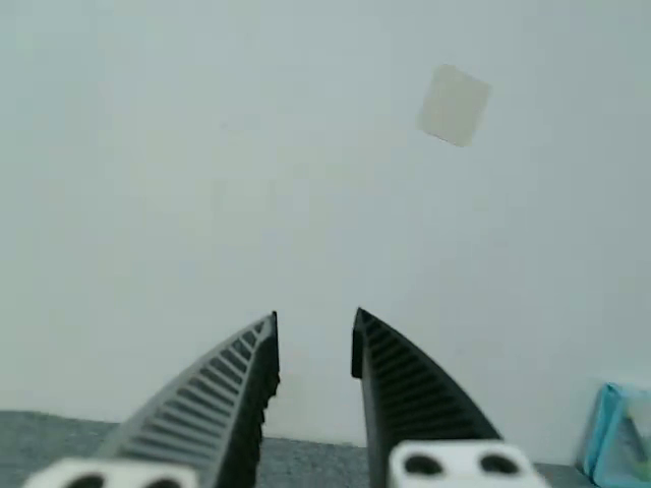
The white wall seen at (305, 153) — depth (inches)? It's roughly 16.5 in from the lens.
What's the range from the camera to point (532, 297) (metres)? It's roughly 0.510 m from the lens.
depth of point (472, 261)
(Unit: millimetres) Roughly 481 mm from the viewpoint.
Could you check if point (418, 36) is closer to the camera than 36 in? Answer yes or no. yes
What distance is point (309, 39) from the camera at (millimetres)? Roughly 379 mm from the viewpoint.
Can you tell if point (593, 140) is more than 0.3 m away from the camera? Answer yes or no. yes
